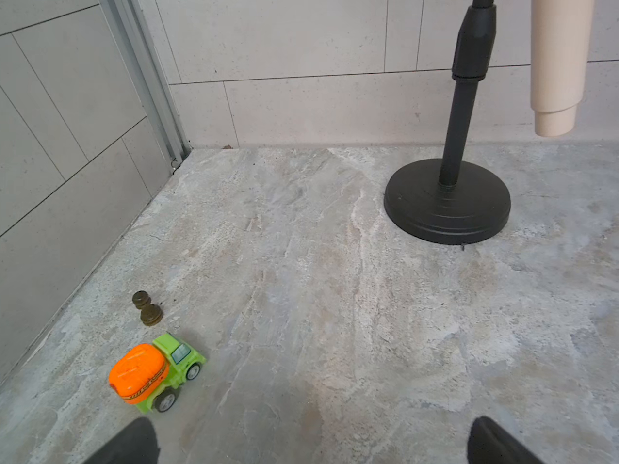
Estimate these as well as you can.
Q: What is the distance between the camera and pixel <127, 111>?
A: 43.2 centimeters from the camera.
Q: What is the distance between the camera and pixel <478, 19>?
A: 22.3 centimeters from the camera.
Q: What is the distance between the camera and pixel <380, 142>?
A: 45.0 centimeters from the camera.
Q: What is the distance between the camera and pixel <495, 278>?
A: 25.6 centimeters from the camera.
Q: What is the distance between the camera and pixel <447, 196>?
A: 30.7 centimeters from the camera.
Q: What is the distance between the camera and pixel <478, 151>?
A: 38.9 centimeters from the camera.
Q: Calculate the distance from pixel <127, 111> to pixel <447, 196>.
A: approx 40.5 centimeters
